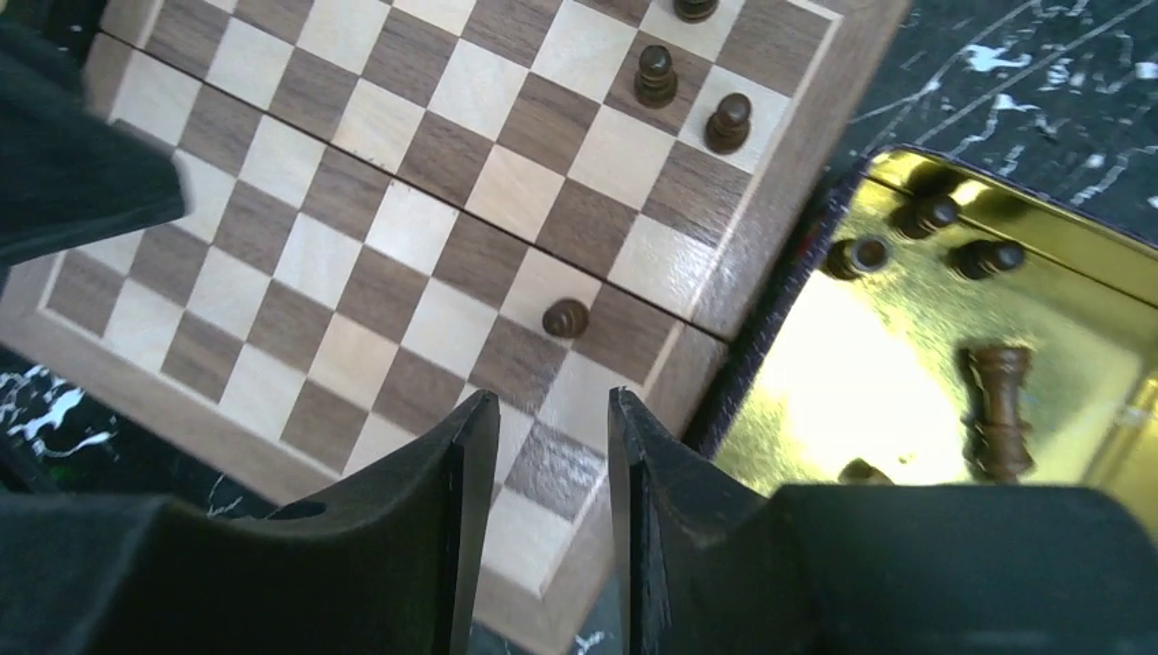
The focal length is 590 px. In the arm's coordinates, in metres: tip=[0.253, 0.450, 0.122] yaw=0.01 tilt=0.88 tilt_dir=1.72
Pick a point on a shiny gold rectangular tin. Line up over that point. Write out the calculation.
Shiny gold rectangular tin: at (862, 392)
Going straight down, the gripper lands at: (589, 380)
Error right in the picture ~ 0.104 m
Error up in the picture ~ -0.006 m
Picture right, in the arm's axes = (cos(yaw), sin(yaw)) = (cos(0.01), sin(0.01)) = (1.000, 0.010)
Picture up, in the arm's axes = (-sin(yaw), cos(yaw)) = (-0.010, 1.000)
Move = error right * picture right + error up * picture up = 0.104 * (1.000, 0.010) + (-0.006) * (-0.010, 1.000) = (0.104, -0.005) m
Target = tip + move = (0.253, 0.450) + (0.104, -0.005) = (0.357, 0.445) m
Distance to move = sqrt(0.104**2 + (-0.005)**2) = 0.104 m
Lined up before moving (within 0.02 m)? 0.104 >= 0.02, so no
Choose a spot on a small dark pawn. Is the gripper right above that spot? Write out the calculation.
Small dark pawn: at (657, 81)
Going straight down, the gripper lands at: (589, 380)
Error right in the picture ~ 0.027 m
Error up in the picture ~ 0.101 m
Picture right, in the arm's axes = (cos(yaw), sin(yaw)) = (cos(0.01), sin(0.01)) = (1.000, 0.010)
Picture up, in the arm's axes = (-sin(yaw), cos(yaw)) = (-0.010, 1.000)
Move = error right * picture right + error up * picture up = 0.027 * (1.000, 0.010) + 0.101 * (-0.010, 1.000) = (0.026, 0.101) m
Target = tip + move = (0.253, 0.450) + (0.026, 0.101) = (0.279, 0.551) m
Distance to move = sqrt(0.026**2 + 0.101**2) = 0.104 m
Lined up (within 0.02 m)? 0.104 >= 0.02, so no
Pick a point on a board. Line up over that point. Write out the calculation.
Board: at (440, 180)
Going straight down, the gripper lands at: (589, 380)
Error right in the picture ~ -0.057 m
Error up in the picture ~ 0.078 m
Picture right, in the arm's axes = (cos(yaw), sin(yaw)) = (cos(0.01), sin(0.01)) = (1.000, 0.010)
Picture up, in the arm's axes = (-sin(yaw), cos(yaw)) = (-0.010, 1.000)
Move = error right * picture right + error up * picture up = -0.057 * (1.000, 0.010) + 0.078 * (-0.010, 1.000) = (-0.058, 0.077) m
Target = tip + move = (0.253, 0.450) + (-0.058, 0.077) = (0.195, 0.527) m
Distance to move = sqrt((-0.058)**2 + 0.077**2) = 0.096 m
Lined up before moving (within 0.02 m)? 0.096 >= 0.02, so no
